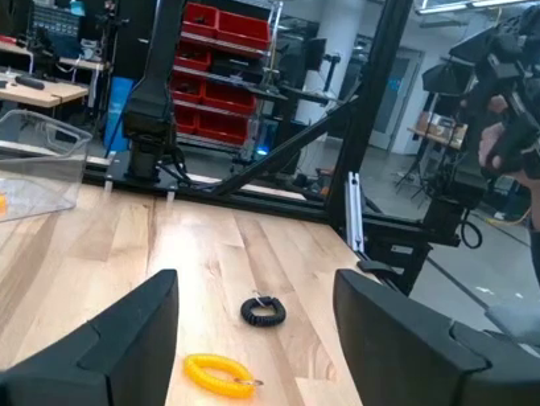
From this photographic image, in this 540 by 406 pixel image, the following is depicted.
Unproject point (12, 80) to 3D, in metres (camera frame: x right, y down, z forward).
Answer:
(-1.289, -0.617, 2.014)

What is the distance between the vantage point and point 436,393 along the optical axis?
6.7 centimetres

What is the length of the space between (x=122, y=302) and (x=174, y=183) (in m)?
0.71

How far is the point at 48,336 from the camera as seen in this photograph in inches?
13.31

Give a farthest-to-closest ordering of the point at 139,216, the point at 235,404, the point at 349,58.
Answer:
the point at 349,58 > the point at 139,216 > the point at 235,404

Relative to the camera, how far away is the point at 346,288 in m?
0.10

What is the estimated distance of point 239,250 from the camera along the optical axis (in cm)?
61.6

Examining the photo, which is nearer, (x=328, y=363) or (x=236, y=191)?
(x=328, y=363)

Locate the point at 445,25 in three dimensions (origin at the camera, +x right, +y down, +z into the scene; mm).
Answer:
(1785, -1817, 4671)

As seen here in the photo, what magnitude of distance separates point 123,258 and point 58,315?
0.14m

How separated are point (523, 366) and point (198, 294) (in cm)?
43.3

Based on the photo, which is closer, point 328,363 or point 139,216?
point 328,363

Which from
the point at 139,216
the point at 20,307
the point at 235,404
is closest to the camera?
the point at 235,404

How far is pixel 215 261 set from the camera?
1.844 ft

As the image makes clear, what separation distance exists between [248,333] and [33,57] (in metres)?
3.45

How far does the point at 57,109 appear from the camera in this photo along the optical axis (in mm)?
2092

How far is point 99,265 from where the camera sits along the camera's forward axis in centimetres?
47.1

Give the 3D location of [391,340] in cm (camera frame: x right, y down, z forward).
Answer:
(2.2, 2.5, 7.9)

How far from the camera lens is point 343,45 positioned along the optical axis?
4347mm

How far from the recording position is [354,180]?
81.8cm

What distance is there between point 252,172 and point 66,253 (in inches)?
16.14

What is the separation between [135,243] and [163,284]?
0.48 metres

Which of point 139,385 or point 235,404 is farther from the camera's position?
point 235,404
